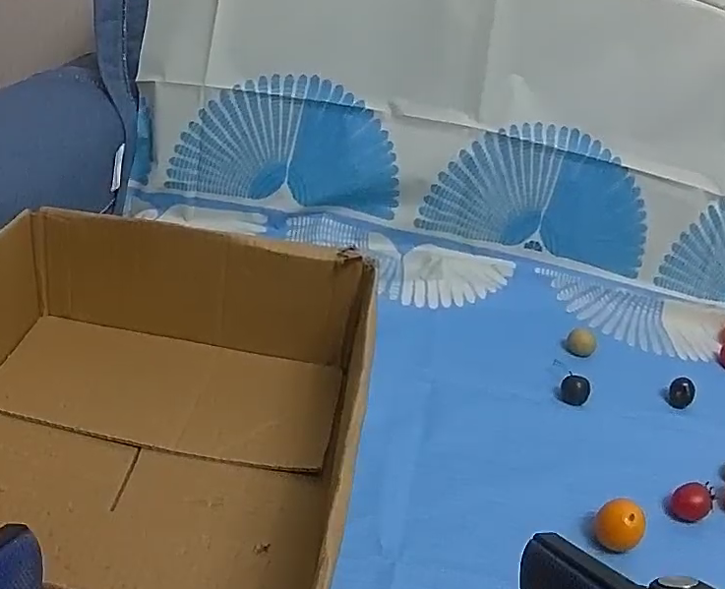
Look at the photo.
Camera-to-spot at pixel (x=84, y=269) range? (Unit: cm) Leave out the unit.
57.6
If I'm looking through this camera, how far away is the spot at pixel (x=10, y=1)? (Unit: cm) Leave out the unit.
100.8
what's the gap in depth from the spot at pixel (x=307, y=309) to the spot at pixel (x=334, y=218)
(Unit: cm) Leave out the unit.
29.3
Of the spot at pixel (x=107, y=91) and the spot at pixel (x=43, y=443), which has the smaller depth?
spot at pixel (x=43, y=443)
Would the spot at pixel (x=287, y=274) be more than 24 cm from the camera in this shot? Reply YES or NO.
YES.
Estimate the distance that separates the spot at pixel (x=107, y=91) and the spot at pixel (x=307, y=309). (Unit: cm) Leave out the unit.
44.7
Between the spot at pixel (x=43, y=443) and the spot at pixel (x=334, y=218), how far is it? (Unit: cm) Leave out the unit.
48.0
